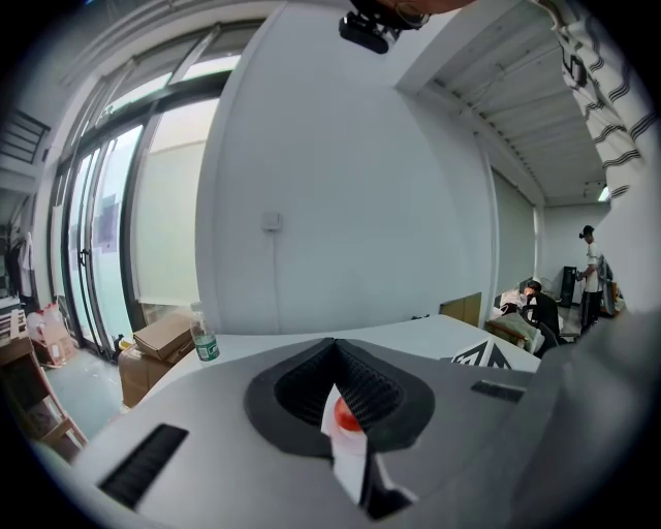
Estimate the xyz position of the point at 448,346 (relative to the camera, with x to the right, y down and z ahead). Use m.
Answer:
(0.436, 0.315, 0.465)

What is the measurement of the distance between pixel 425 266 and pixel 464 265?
465 mm

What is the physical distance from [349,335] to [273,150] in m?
0.923

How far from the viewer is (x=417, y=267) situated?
0.872 metres

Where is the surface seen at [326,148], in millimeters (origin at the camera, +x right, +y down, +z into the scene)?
(-29, -588, 692)

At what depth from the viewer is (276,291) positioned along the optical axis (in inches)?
27.09

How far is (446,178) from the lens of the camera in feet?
2.976

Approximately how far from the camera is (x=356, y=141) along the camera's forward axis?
28.58 inches

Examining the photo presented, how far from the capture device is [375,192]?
772 mm

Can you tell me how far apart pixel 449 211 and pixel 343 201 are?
0.804 metres

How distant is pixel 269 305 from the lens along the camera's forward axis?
0.683 m

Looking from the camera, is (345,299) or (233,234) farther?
(345,299)

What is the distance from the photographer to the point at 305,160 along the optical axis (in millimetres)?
673

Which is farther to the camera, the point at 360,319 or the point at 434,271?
the point at 434,271

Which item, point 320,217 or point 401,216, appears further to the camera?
point 401,216

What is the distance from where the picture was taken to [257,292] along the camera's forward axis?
0.668 metres

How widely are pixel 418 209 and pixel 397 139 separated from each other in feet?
1.524
